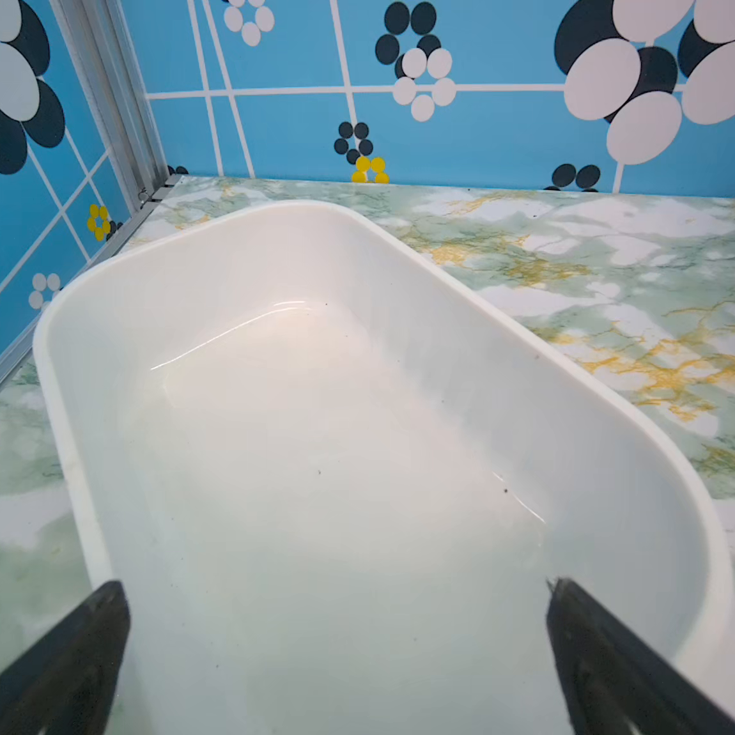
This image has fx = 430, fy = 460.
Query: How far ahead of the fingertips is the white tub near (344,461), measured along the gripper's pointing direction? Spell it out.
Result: one hundred five millimetres
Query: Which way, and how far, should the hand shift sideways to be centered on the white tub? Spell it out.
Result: right seven millimetres
